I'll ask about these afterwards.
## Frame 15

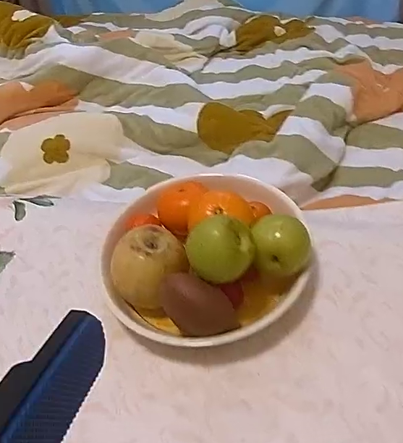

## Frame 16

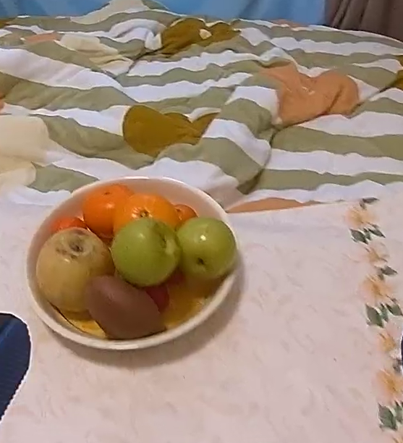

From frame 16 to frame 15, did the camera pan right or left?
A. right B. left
B. left
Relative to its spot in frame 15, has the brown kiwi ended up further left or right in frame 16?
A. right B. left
B. left
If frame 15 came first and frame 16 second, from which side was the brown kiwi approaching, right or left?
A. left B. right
B. right
